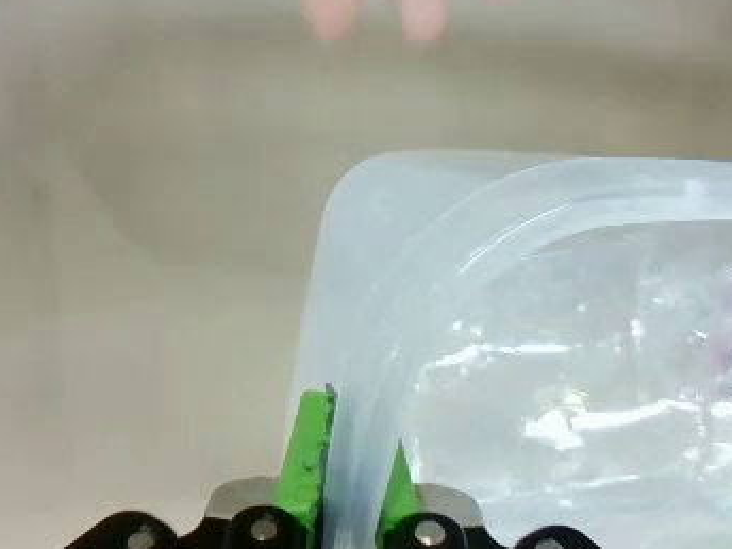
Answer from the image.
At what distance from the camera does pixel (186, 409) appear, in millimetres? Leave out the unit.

343

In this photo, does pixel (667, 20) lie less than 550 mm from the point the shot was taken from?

yep

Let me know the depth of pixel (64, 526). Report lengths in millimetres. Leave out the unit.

348

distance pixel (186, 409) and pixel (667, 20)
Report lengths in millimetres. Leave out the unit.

296

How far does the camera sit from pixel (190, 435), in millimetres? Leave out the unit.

349

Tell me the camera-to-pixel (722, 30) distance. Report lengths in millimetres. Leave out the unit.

358

